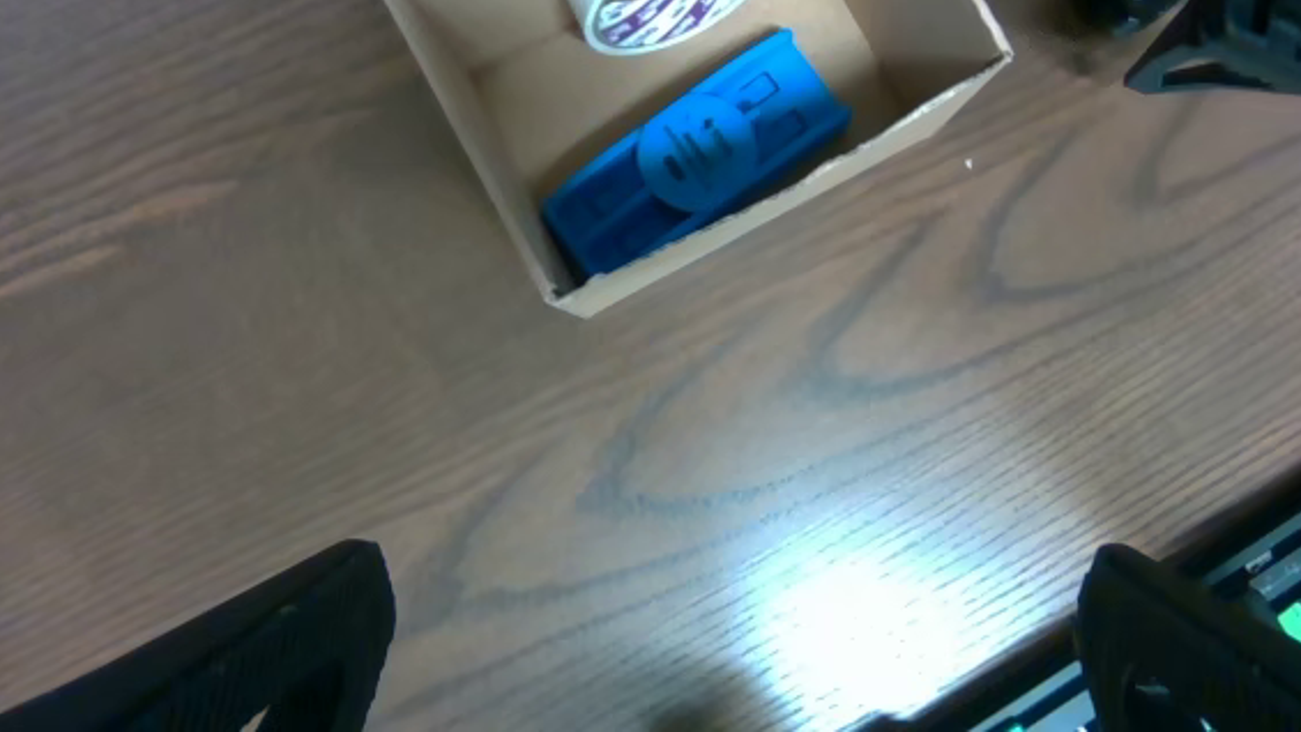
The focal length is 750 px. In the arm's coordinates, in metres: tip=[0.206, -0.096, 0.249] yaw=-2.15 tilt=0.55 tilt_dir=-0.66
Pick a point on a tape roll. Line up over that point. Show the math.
Tape roll: pixel (648, 21)
Spot straight below the gripper: (696, 442)
Gap right in the image ≈ -0.025 m
Gap up in the image ≈ 0.192 m
Image right, in the arm's axes = (cos(yaw), sin(yaw)) = (cos(-2.15), sin(-2.15)) = (-0.547, -0.837)
Image up, in the arm's axes = (-sin(yaw), cos(yaw)) = (0.837, -0.547)
Move = gap right × image right + gap up × image up = -0.025 × (-0.547, -0.837) + 0.192 × (0.837, -0.547) = (0.174, -0.084) m
New position = tip + move = (0.206, -0.096) + (0.174, -0.084) = (0.380, -0.180) m
Length of the move = √(0.174² + (-0.084)²) = 0.193 m
Lined up before moving (within 0.02 m)? 0.193 ≥ 0.02, so no
